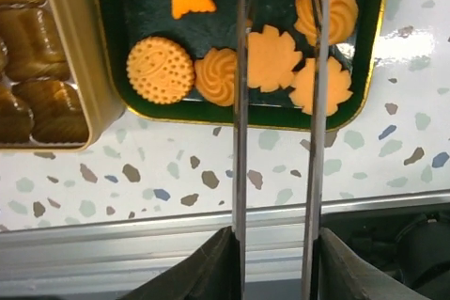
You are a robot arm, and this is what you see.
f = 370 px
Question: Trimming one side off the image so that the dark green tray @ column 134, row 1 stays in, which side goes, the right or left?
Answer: right

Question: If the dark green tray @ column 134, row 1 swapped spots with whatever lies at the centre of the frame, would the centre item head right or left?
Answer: left

